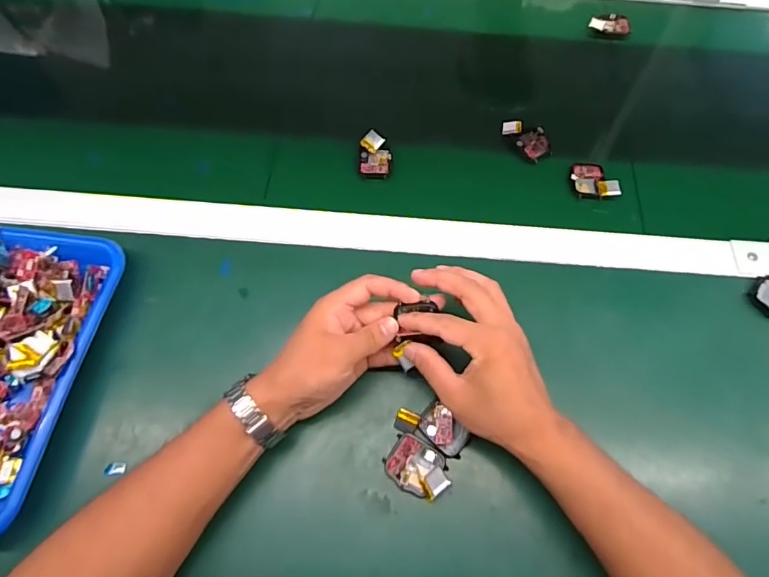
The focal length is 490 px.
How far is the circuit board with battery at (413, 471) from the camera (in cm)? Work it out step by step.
Edge pixels: (391, 449), (446, 489)
Physical size ~ 5.6 cm
Size in the image = sqrt((446 - 391)**2 + (489 - 449)**2) = 68 px
Distance = focal length * physical size / size in the image = 490 * 5.6 / 68 = 40.4 cm
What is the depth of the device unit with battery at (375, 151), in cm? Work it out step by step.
Edge pixels: (373, 129), (373, 178)
Physical size ~ 5.5 cm
Size in the image = 178 - 129 = 49 px
Distance = focal length * physical size / size in the image = 490 * 5.5 / 49 = 55.0 cm
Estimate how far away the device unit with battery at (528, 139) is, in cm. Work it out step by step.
Edge pixels: (503, 121), (540, 159)
Physical size ~ 6.2 cm
Size in the image = sqrt((540 - 503)**2 + (159 - 121)**2) = 53 px
Distance = focal length * physical size / size in the image = 490 * 6.2 / 53 = 57.3 cm
